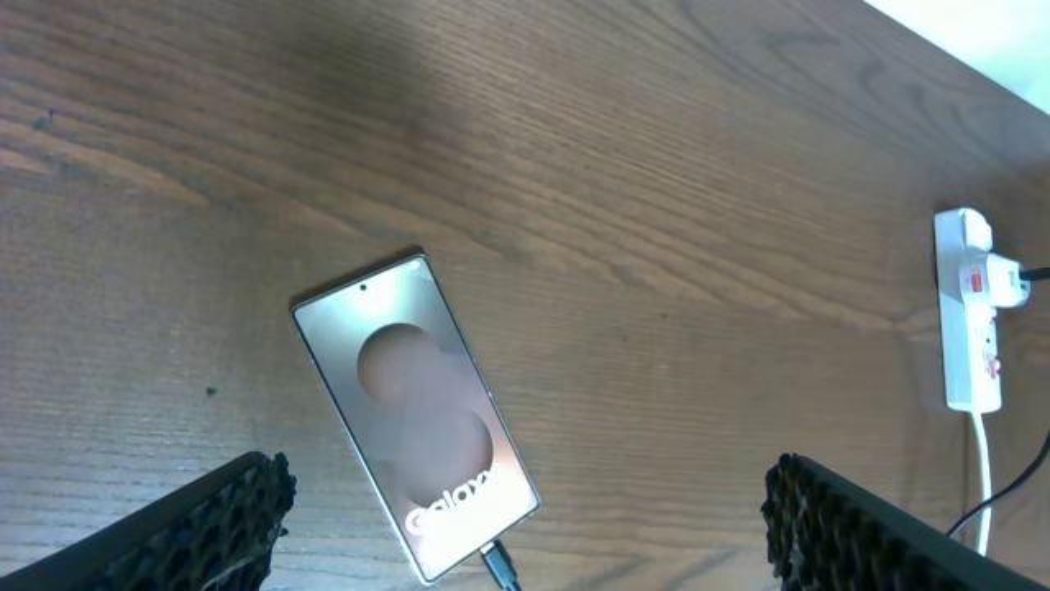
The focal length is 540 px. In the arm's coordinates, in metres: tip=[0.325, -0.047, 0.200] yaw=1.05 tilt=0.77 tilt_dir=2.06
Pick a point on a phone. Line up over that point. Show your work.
Phone: pixel (429, 434)
Going straight down, the gripper lands at: (345, 421)
Error right in the image ~ 0.044 m
Error up in the image ~ -0.007 m
Image right, in the arm's axes = (cos(yaw), sin(yaw)) = (cos(1.05), sin(1.05)) = (0.498, 0.867)
Image up, in the arm's axes = (-sin(yaw), cos(yaw)) = (-0.867, 0.498)
Move = error right * image right + error up * image up = 0.044 * (0.498, 0.867) + (-0.007) * (-0.867, 0.498) = (0.028, 0.035) m
Target = tip + move = (0.325, -0.047) + (0.028, 0.035) = (0.353, -0.012) m
Distance to move = sqrt(0.028**2 + 0.035**2) = 0.045 m
Lined up already (within 0.02 m)? 0.045 >= 0.02, so no
